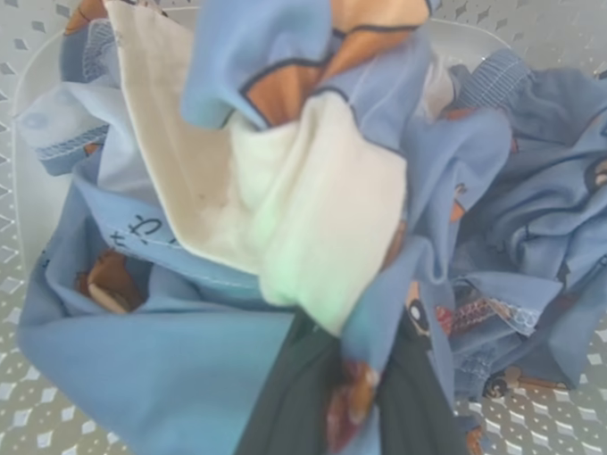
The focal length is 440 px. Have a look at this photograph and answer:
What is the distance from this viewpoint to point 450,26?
0.174 m

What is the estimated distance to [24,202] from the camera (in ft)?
0.591

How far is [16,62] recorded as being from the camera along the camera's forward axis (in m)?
0.159

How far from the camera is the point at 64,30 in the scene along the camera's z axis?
0.159 m

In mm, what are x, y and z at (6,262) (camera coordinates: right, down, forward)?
(-108, 13, 177)

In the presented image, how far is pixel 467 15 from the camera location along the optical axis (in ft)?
0.543

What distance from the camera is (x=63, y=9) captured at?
0.150 metres

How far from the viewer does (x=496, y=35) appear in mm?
170

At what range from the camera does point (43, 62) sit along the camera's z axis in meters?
0.166

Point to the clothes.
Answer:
(294,177)
